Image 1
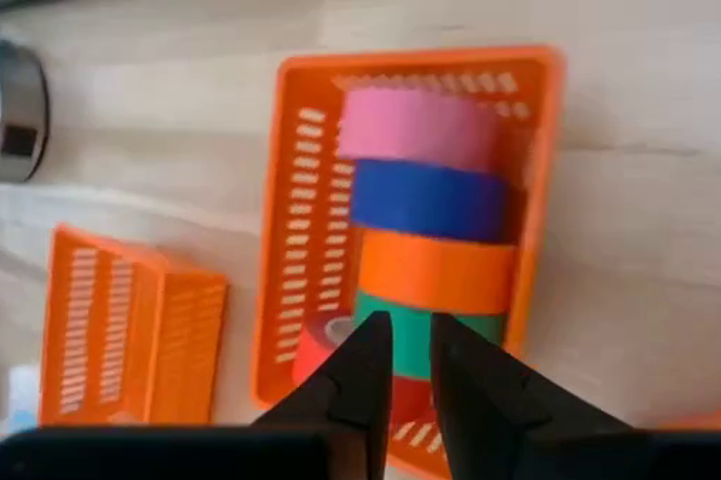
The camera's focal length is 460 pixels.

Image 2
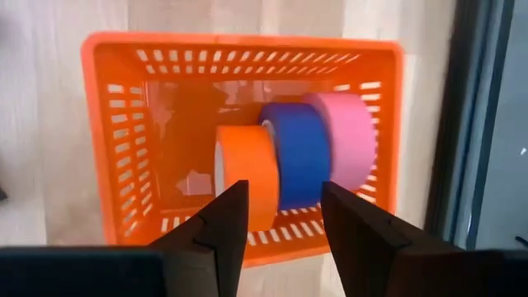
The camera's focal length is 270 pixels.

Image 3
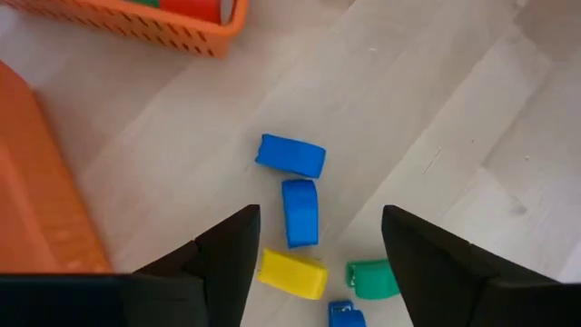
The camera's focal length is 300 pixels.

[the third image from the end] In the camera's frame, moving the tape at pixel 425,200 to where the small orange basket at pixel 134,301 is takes 19.1 cm left, 5.2 cm down and 17.4 cm forward.
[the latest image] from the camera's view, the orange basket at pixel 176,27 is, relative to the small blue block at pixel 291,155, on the left.
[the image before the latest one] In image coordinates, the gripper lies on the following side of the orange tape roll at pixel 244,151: right.
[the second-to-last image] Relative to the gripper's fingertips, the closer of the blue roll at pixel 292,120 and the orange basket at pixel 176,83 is the blue roll.
